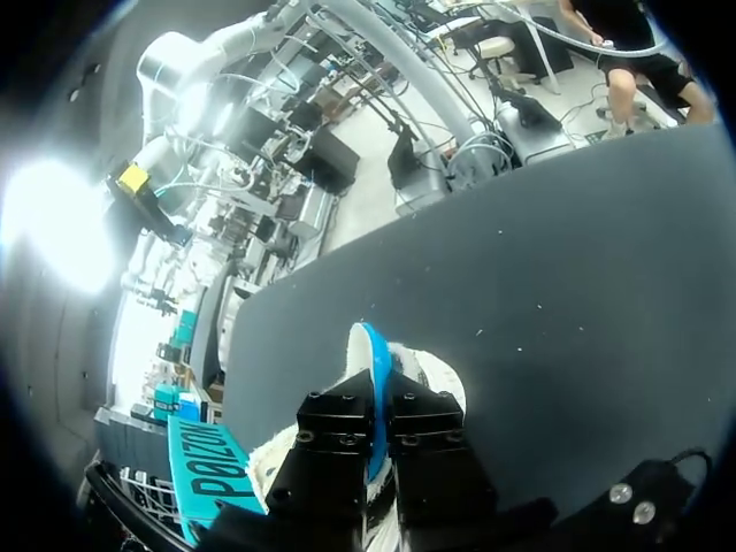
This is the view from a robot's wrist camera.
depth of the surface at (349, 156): 79 inches
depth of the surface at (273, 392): 13 inches
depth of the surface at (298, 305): 14 inches
